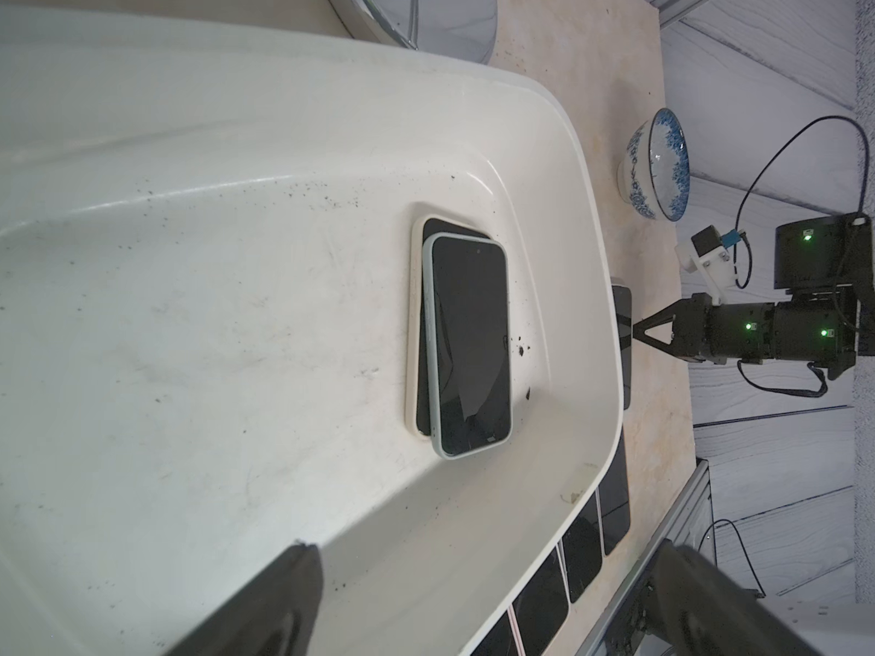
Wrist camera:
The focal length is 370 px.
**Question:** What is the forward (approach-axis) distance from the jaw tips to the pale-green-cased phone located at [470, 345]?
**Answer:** Roughly 17.9 cm.

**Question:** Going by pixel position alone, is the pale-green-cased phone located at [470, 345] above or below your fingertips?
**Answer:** Above.

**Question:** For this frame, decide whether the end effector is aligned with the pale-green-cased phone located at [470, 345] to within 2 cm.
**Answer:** no

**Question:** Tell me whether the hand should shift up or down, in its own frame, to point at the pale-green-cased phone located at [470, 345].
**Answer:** Down.

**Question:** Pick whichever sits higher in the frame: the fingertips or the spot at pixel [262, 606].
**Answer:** The fingertips.

